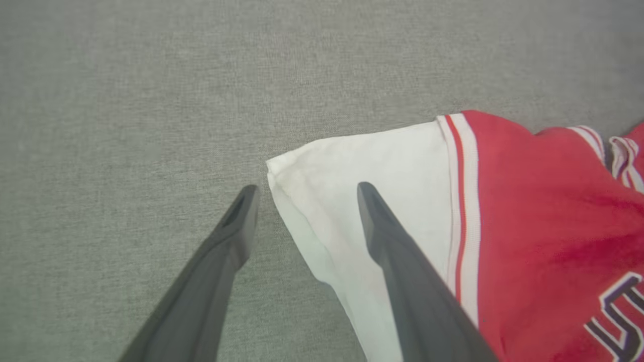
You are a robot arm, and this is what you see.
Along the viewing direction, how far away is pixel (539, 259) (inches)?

around 6 in

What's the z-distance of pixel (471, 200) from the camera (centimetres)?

around 16 cm

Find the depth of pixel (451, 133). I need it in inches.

around 7 in

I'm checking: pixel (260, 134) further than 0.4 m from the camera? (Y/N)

N

